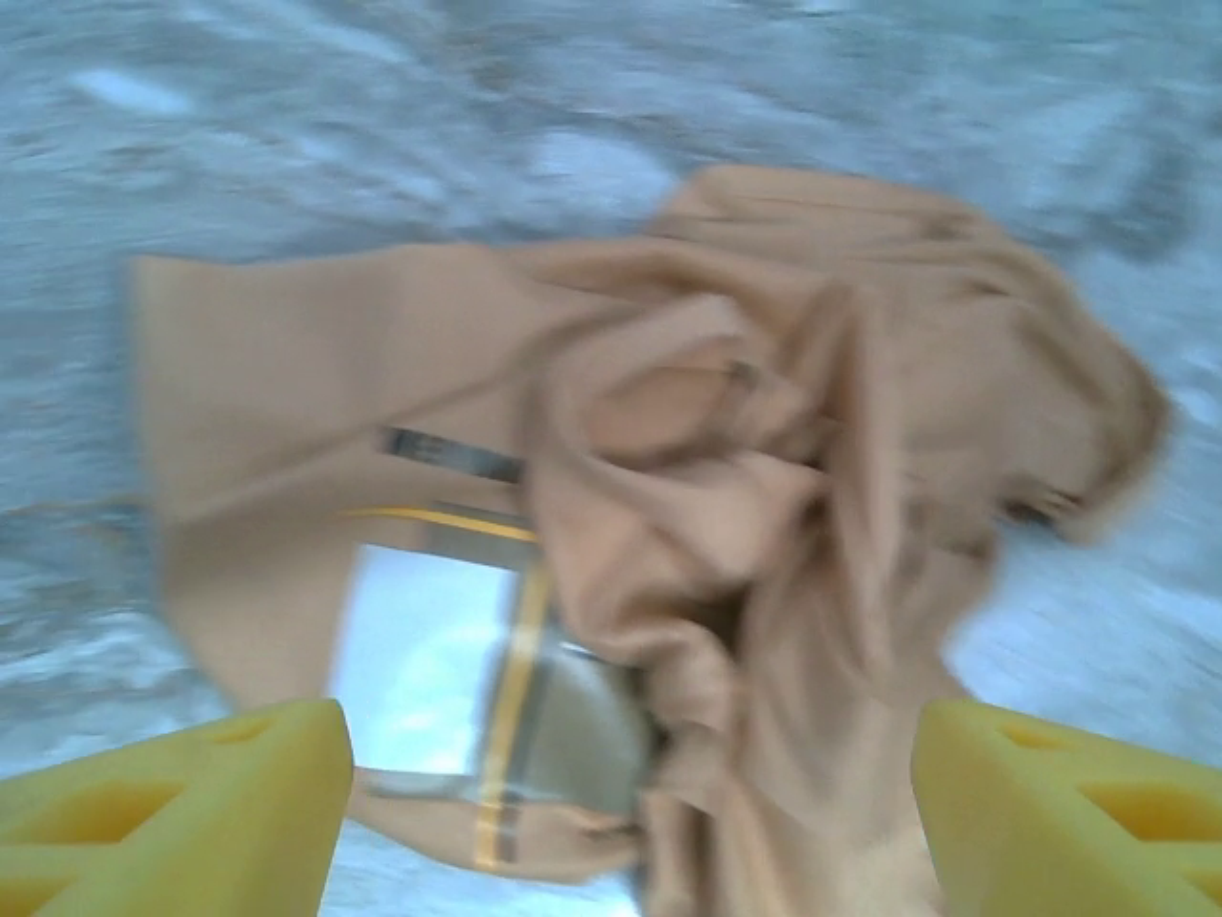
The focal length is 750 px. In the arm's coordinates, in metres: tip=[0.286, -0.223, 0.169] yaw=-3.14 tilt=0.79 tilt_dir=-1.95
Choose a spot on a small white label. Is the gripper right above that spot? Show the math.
Small white label: pixel (426, 621)
Spot straight below the gripper: (467, 702)
Gap right in the picture ~ -0.013 m
Gap up in the picture ~ 0.022 m
Picture right, in the arm's axes = (cos(yaw), sin(yaw)) = (cos(-3.14), sin(-3.14)) = (-1.000, -0.002)
Picture up, in the arm's axes = (-sin(yaw), cos(yaw)) = (0.002, -1.000)
Move = gap right * picture right + gap up * picture up = -0.013 * (-1.000, -0.002) + 0.022 * (0.002, -1.000) = (0.013, -0.022) m
New position = tip + move = (0.286, -0.223) + (0.013, -0.022) = (0.299, -0.245) m
Length of the move = sqrt(0.013**2 + (-0.022)**2) = 0.026 m
Lined up (within 0.02 m)? 0.026 >= 0.02, so no
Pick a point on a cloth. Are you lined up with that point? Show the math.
Cloth: pixel (778, 405)
Spot straight below the gripper: (467, 702)
Gap right in the picture ~ 0.090 m
Gap up in the picture ~ 0.092 m
Picture right, in the arm's axes = (cos(yaw), sin(yaw)) = (cos(-3.14), sin(-3.14)) = (-1.000, -0.002)
Picture up, in the arm's axes = (-sin(yaw), cos(yaw)) = (0.002, -1.000)
Move = gap right * picture right + gap up * picture up = 0.090 * (-1.000, -0.002) + 0.092 * (0.002, -1.000) = (-0.090, -0.092) m
New position = tip + move = (0.286, -0.223) + (-0.090, -0.092) = (0.196, -0.315) m
Length of the move = sqrt((-0.090)**2 + (-0.092)**2) = 0.129 m
Lined up (within 0.02 m)? 0.129 >= 0.02, so no
